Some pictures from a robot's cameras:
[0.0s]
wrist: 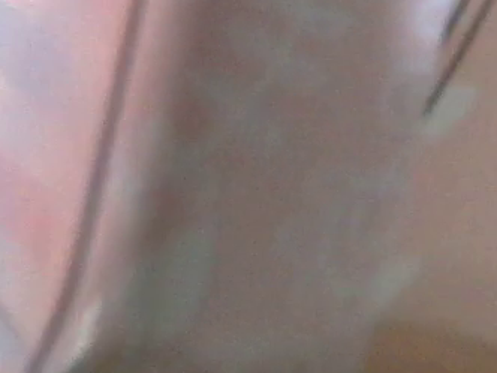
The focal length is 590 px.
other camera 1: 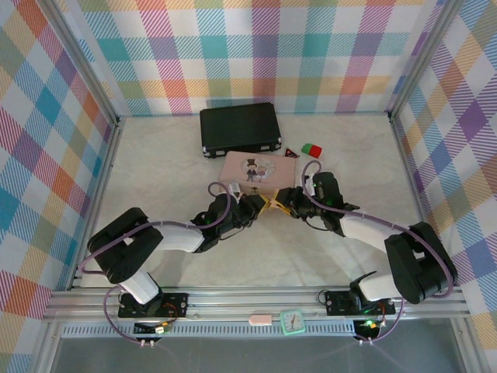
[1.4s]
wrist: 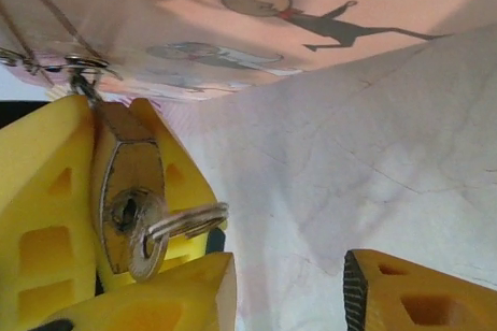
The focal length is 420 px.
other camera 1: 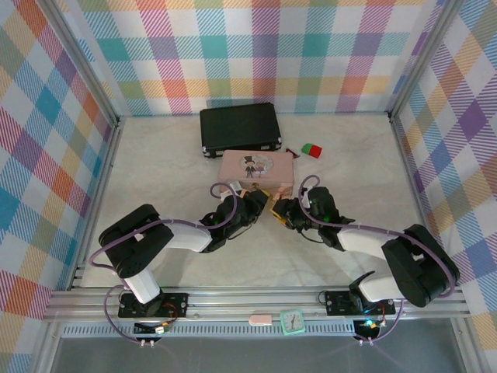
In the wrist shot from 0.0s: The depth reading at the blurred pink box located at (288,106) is 6 cm.
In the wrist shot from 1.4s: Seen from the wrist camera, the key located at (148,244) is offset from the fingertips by 3 cm to the left.
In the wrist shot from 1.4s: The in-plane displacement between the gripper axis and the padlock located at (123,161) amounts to 3 cm to the left and 3 cm up.
